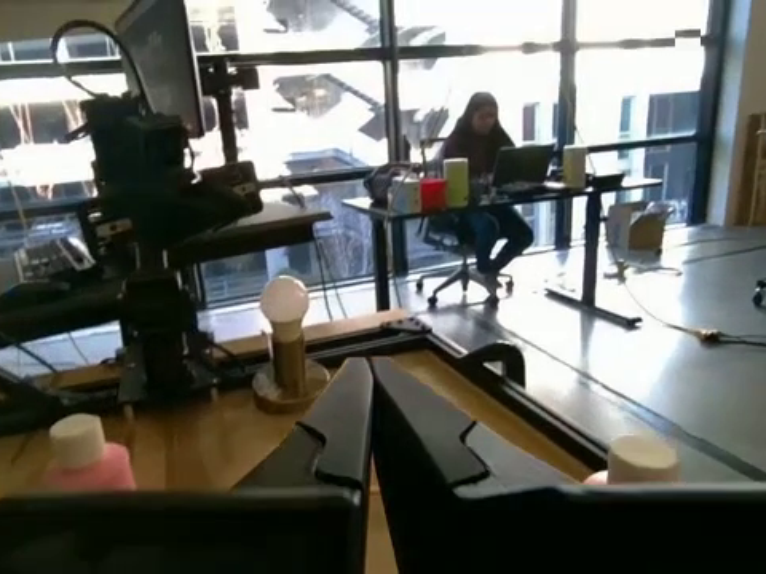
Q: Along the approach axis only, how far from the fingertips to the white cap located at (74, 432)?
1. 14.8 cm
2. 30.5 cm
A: 1.
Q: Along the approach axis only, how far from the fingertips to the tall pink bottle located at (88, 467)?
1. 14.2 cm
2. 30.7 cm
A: 1.
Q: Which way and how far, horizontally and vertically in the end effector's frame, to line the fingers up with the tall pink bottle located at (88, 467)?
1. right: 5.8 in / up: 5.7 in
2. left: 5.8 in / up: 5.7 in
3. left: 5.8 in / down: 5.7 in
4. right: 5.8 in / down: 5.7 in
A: 3.
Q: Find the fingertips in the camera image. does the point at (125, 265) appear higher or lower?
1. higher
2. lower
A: 1.
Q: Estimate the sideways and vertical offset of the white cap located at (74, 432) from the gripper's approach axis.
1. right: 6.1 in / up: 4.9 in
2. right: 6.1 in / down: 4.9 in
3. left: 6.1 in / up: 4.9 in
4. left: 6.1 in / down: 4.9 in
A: 4.
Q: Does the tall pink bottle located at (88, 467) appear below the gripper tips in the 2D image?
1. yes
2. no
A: 1.
